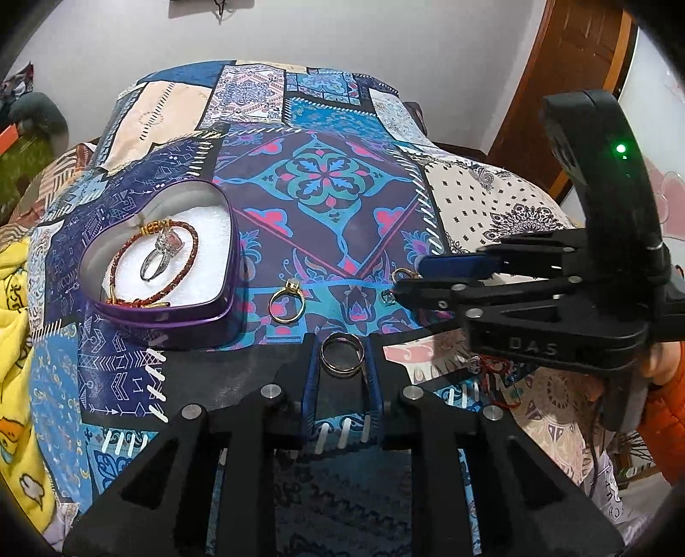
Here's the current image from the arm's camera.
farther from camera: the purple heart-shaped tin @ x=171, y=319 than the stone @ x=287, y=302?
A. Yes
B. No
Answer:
B
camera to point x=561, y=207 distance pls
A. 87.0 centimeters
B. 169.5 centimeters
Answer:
A
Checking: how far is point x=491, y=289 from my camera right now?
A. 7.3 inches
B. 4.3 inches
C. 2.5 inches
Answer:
B
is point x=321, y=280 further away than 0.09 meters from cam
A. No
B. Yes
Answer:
B
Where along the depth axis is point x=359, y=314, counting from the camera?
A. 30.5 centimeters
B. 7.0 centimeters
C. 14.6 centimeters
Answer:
C
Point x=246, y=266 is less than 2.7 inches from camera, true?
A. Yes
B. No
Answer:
B
